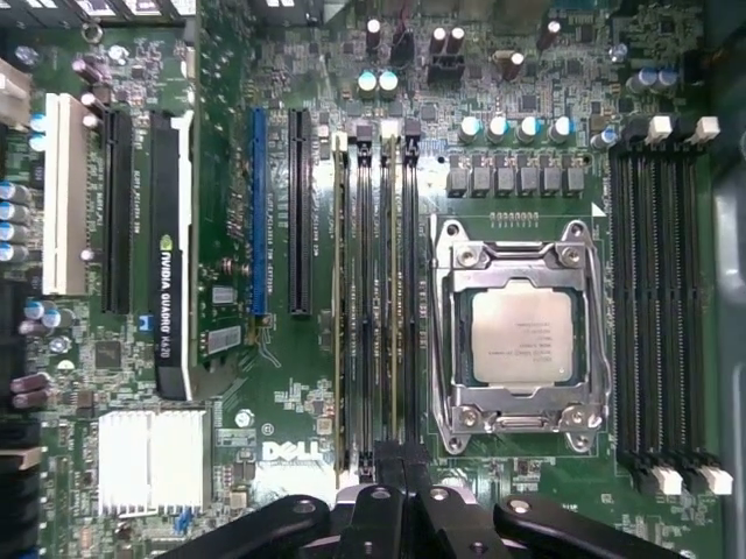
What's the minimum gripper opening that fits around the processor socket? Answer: 0.044 metres
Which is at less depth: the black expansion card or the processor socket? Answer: the black expansion card
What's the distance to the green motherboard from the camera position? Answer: 0.204 metres
